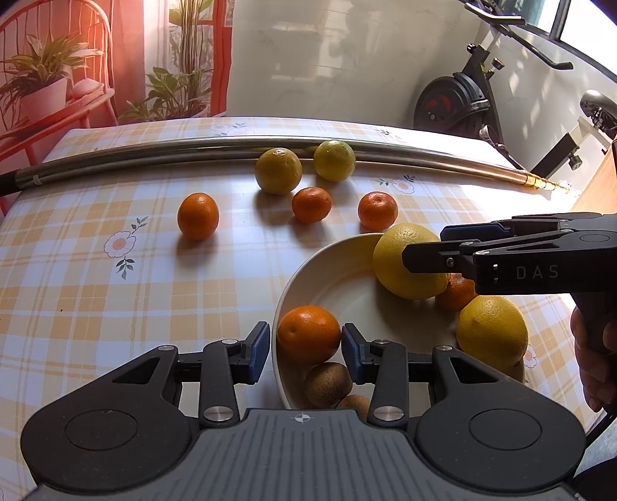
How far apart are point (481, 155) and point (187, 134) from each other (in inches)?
21.64

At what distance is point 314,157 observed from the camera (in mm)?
295

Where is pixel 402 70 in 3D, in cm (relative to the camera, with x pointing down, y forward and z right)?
(-99.9, 121.0, 52.2)

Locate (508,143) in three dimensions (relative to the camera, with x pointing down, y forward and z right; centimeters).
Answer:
(-56.0, 103.5, 97.8)

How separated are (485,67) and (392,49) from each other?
49.4cm

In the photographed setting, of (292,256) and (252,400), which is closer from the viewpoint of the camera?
(252,400)

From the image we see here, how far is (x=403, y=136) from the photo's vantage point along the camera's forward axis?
0.457m

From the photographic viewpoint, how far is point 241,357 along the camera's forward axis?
0.338 feet

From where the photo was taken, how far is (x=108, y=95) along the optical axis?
1.904ft

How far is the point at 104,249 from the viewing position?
209 millimetres

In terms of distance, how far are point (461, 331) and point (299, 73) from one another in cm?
136.9

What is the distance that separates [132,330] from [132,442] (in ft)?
0.501

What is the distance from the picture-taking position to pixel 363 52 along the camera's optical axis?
112.1 cm

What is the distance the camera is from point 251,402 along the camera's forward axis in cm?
15.8

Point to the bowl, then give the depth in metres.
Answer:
(328, 269), 0.210 metres

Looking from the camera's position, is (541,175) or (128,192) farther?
(541,175)

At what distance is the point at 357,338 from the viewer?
119 mm

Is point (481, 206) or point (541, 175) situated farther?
point (541, 175)
